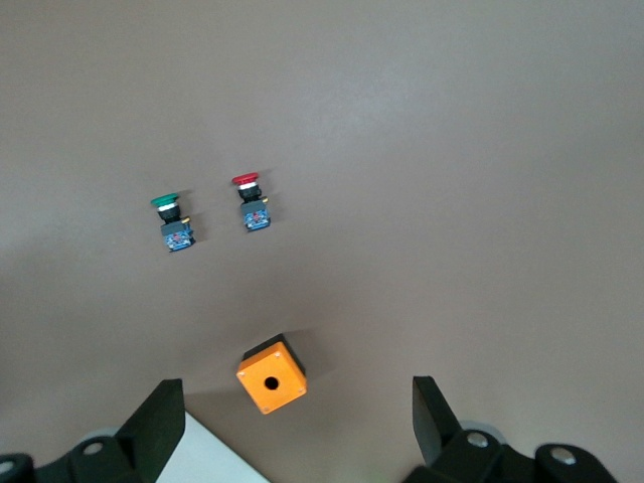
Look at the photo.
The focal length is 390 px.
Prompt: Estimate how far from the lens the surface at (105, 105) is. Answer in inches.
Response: 20.9

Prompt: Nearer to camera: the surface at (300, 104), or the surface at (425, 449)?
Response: surface at (425, 449)

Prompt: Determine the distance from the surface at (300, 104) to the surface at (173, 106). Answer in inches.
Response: 6.9

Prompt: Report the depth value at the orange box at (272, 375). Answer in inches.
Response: 21.8

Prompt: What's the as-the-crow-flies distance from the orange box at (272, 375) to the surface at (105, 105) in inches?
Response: 17.4

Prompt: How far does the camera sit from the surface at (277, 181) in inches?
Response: 22.2

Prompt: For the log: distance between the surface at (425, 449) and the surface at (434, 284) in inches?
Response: 19.1

